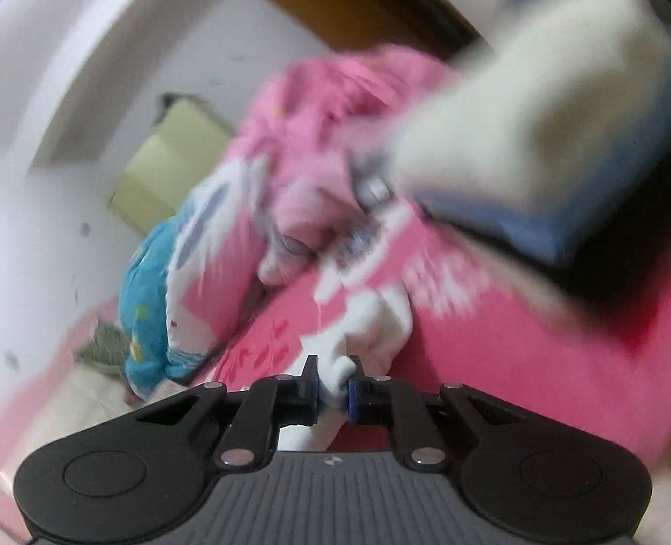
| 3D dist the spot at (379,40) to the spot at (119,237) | 8.0 ft |
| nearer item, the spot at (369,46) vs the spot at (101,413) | the spot at (101,413) |
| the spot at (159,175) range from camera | 6.5 ft |
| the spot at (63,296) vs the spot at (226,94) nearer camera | the spot at (63,296) |
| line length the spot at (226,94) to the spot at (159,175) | 2.7 ft |
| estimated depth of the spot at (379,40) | 6.4 ft |
